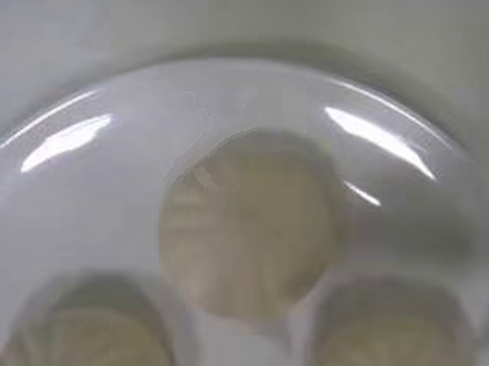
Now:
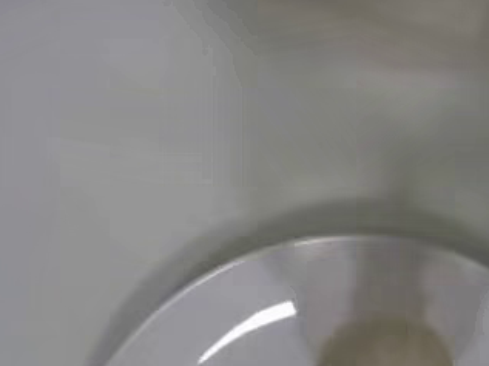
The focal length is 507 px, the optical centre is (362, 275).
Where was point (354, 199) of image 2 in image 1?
[228, 35]
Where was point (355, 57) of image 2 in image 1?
out of view
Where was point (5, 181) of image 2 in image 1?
out of view
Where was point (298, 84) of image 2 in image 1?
out of view
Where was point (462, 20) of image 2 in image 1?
out of view
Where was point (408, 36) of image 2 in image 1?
out of view
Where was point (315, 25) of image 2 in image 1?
out of view
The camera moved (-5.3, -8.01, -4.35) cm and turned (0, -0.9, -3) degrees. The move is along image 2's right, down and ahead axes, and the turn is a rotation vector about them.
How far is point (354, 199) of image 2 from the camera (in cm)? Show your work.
Match in image 1: (228, 35)
Lens distortion: small
Without the rotation = (228, 35) rotated by (0, 0.9, 3) degrees = (249, 29)
Parallax in y = 29 − 199 = -170 px
Pixels from centre = 29 − 275 = -246 px
Depth = (focal length × move down − pixels from centre × move ahead) / parallax = (507 × (-8.01) − (-246) × (-4.35)) / (-170) = (-4061.07 − 1070.1) / (-170) = -5131.17 / (-170) = 30.2 cm
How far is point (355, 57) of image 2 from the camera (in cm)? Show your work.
Match in image 1: out of view, so can't triangulate
Estimated depth ≈ 30.0 cm
